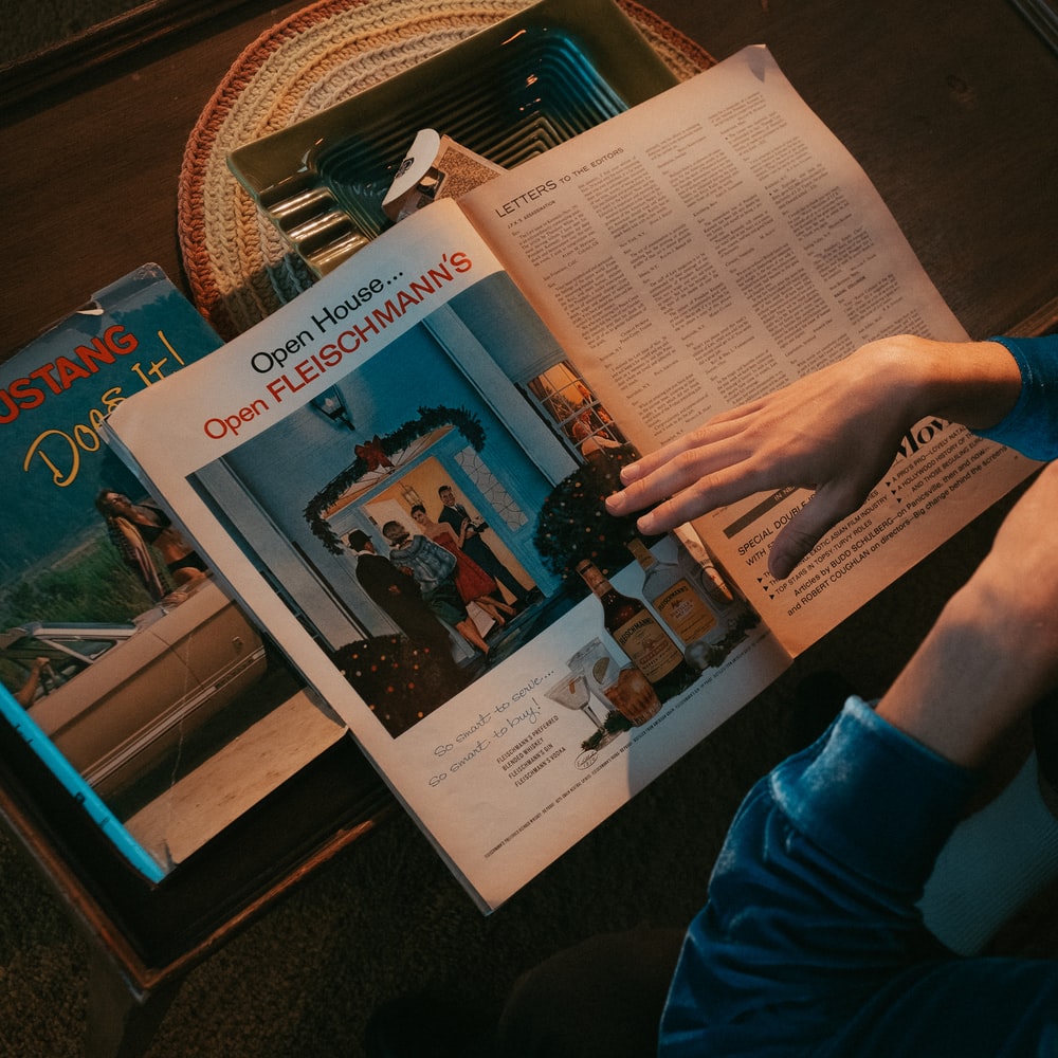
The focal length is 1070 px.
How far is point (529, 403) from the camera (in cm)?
70.9
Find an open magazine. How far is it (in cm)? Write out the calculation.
Position in the image: (521, 448)
Edge pixels: (317, 689), (863, 175)
Size in pixels = √((863 − 317)² + (689 − 175)²) = 750 px
True size ≈ 50.0 cm
Depth = focal length × true size ÷ size in pixels = 1070 × 50.0 ÷ 750 = 71.3 cm
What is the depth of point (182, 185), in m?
0.74
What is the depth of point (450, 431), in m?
0.70
